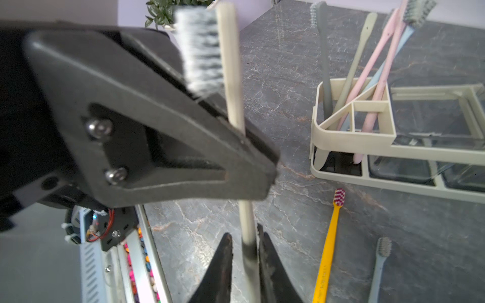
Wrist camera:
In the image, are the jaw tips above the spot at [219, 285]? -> yes
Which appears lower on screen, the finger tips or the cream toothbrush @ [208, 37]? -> the finger tips
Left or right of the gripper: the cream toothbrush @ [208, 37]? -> left
